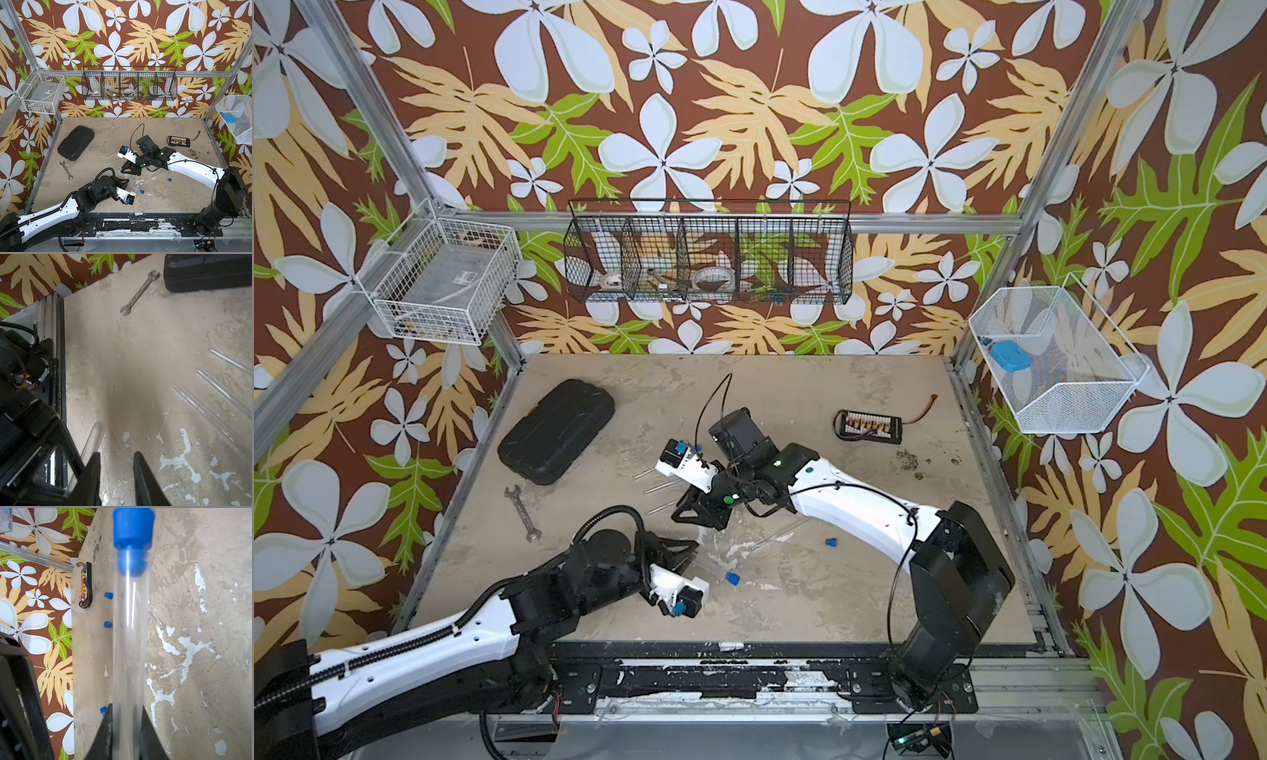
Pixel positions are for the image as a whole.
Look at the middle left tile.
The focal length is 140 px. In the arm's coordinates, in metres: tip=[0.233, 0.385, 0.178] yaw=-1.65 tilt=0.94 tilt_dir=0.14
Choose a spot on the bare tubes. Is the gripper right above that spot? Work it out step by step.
Bare tubes: at (219, 389)
Going straight down, the gripper lands at: (144, 454)
Error right in the image ≈ 0.136 m
Error up in the image ≈ 0.095 m
Image right, in the arm's axes = (cos(yaw), sin(yaw)) = (cos(-1.65), sin(-1.65)) = (-0.079, -0.997)
Image up, in the arm's axes = (-sin(yaw), cos(yaw)) = (0.997, -0.079)
Move = error right × image right + error up × image up = 0.136 × (-0.079, -0.997) + 0.095 × (0.997, -0.079) = (0.084, -0.143) m
Goal = tip + move = (0.233, 0.385) + (0.084, -0.143) = (0.317, 0.242) m
Length of the move = √(0.084² + (-0.143)²) = 0.166 m
Lined up (within 0.02 m)? 0.166 ≥ 0.02, so no
